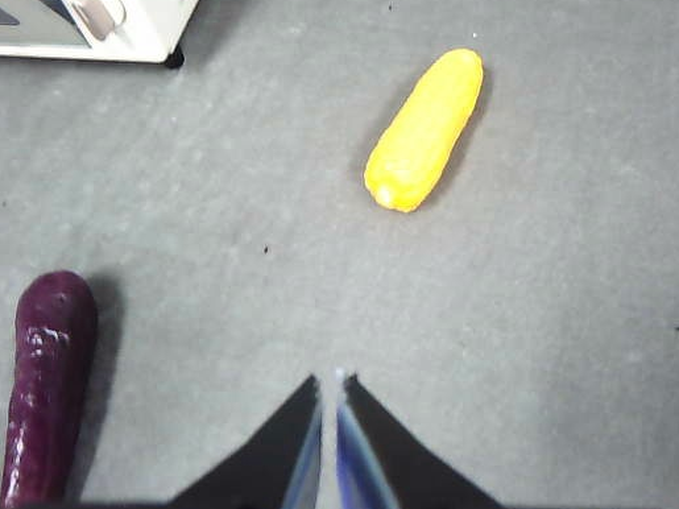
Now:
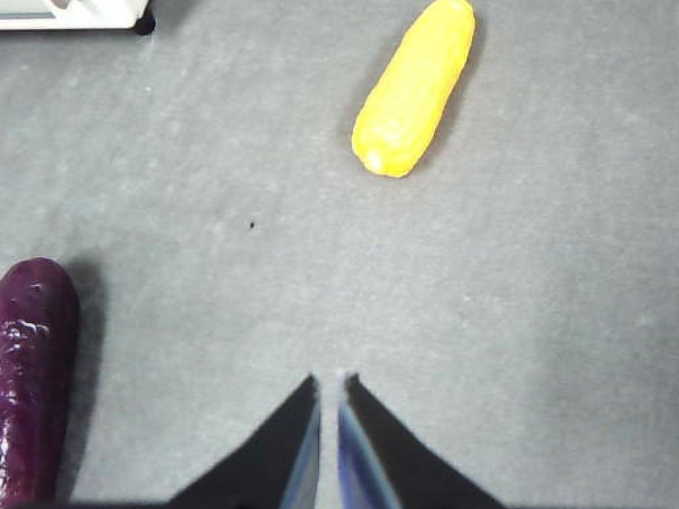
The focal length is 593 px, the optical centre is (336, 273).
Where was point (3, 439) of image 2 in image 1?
[19, 440]
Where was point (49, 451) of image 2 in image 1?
[61, 455]
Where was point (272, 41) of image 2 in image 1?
[293, 81]
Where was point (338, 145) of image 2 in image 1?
[350, 180]
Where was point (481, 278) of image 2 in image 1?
[481, 310]
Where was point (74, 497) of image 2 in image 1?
[82, 501]
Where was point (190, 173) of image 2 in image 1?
[210, 199]
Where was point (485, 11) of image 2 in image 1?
[493, 63]
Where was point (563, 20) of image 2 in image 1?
[565, 76]
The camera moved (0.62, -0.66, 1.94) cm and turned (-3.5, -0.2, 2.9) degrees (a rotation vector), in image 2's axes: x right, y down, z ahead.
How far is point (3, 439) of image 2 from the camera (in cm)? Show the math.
Same point in image 1: (19, 440)
Lens distortion: small
Corrected for the turn = (19, 440) rotated by (3.5, 0.2, -2.9) degrees = (34, 417)
Parallax in x = 34 − 3 = 31 px
Pixels from centre = 34 − 336 = -302 px
Depth = (focal length × move right − pixels from centre × move ahead) ÷ parallax = (593 × 0.62 − (-302) × 1.94) ÷ 31 = (367.66 − (-585.88)) ÷ 31 = 953.54 ÷ 31 = 30.8 cm
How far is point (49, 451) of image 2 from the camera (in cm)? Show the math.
Same point in image 1: (61, 455)
Lens distortion: small
Corrected for the turn = (61, 455) rotated by (3.5, 0.2, -2.9) degrees = (77, 429)
Parallax in x = 77 − 49 = 28 px
Pixels from centre = 77 − 336 = -259 px
Depth = (focal length × move right − pixels from centre × move ahead) ÷ parallax = (593 × 0.62 − (-259) × 1.94) ÷ 28 = (367.66 − (-502.46)) ÷ 28 = 870.12 ÷ 28 = 31.1 cm
